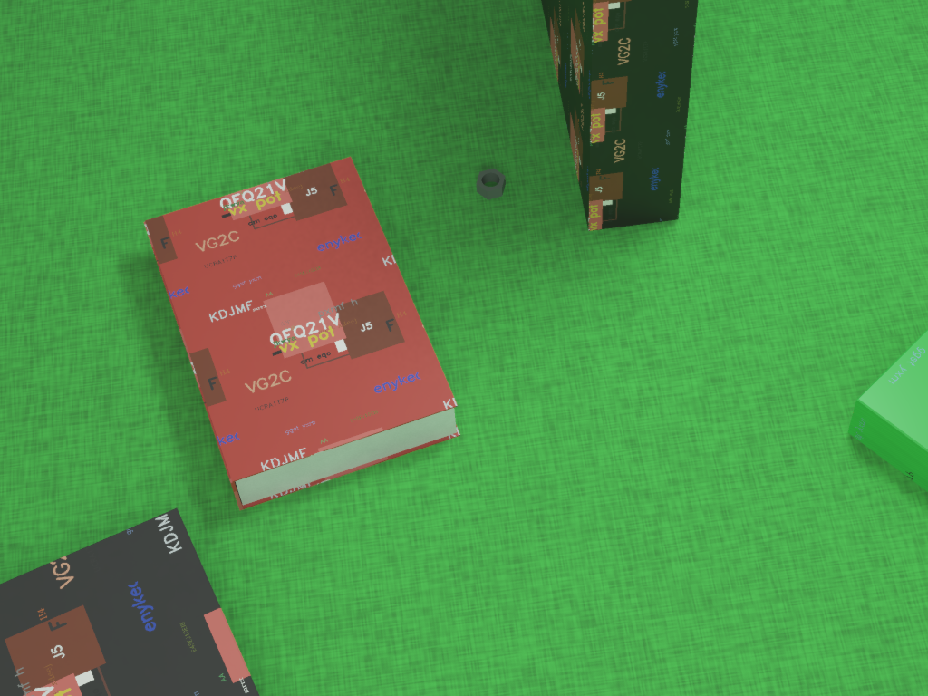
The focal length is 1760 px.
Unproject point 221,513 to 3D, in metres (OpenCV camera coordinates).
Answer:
(-0.132, 0.090, 0.959)

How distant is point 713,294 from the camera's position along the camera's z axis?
1023mm

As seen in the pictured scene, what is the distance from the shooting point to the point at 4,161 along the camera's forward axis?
3.620 ft

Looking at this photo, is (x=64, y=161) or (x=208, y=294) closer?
(x=208, y=294)

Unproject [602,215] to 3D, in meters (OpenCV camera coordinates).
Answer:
(0.082, -0.079, 1.040)

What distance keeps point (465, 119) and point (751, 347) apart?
0.241 meters

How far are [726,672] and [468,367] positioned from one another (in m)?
0.230

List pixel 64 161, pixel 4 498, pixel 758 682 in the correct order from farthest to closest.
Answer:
1. pixel 64 161
2. pixel 4 498
3. pixel 758 682

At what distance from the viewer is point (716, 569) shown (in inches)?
36.48

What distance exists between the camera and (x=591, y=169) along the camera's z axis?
1002mm

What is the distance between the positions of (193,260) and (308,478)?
0.150m

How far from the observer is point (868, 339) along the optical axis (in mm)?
1001

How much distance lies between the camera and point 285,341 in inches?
38.58

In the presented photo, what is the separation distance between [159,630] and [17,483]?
146mm

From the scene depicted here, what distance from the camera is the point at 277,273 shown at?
100.6cm

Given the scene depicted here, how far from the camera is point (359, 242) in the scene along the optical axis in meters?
1.015

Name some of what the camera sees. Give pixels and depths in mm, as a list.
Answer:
- nut (488,178): 1073 mm

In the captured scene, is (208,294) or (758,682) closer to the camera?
(758,682)
